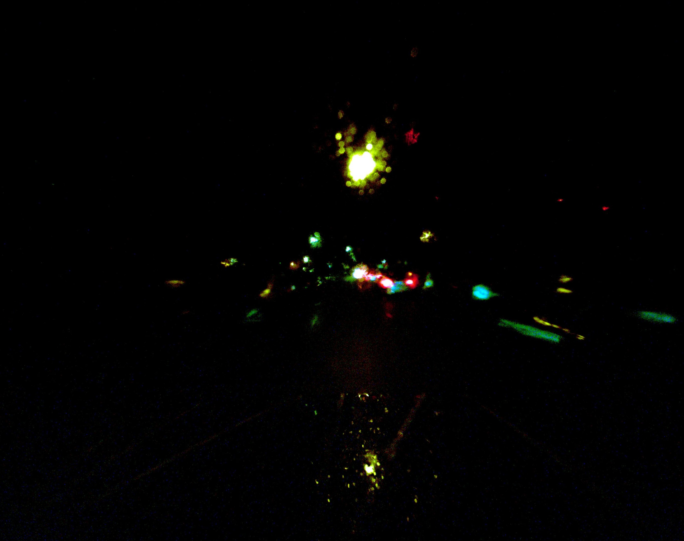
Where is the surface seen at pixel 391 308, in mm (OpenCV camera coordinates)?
(1927, 1420, 9611)

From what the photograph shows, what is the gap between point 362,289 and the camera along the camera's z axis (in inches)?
740

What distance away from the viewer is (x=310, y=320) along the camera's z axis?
8295mm

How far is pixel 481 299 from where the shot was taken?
983 centimetres

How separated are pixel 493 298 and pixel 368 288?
1060 centimetres

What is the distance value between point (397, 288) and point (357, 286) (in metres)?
9.12

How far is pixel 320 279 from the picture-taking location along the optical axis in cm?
1860

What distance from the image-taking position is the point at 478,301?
10.2m

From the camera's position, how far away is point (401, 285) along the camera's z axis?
1288cm

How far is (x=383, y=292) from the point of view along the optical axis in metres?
16.0

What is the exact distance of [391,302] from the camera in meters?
11.2

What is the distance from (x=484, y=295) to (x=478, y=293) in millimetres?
219

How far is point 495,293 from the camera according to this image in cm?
968

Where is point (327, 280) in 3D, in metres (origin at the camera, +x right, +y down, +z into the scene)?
(-1.99, 1.01, 30.99)

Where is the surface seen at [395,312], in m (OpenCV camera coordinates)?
(1.88, 1.43, 8.71)

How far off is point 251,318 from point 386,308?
17.5 feet
